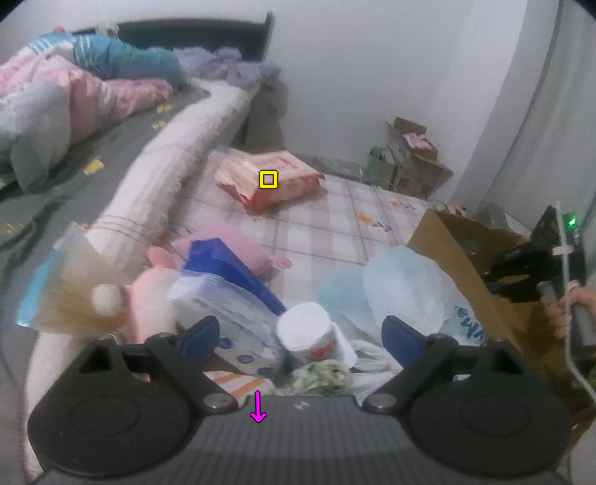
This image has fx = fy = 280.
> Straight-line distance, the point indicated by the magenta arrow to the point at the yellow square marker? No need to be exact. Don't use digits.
four hundred thirty-two millimetres
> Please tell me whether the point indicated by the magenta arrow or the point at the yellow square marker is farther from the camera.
the point at the yellow square marker
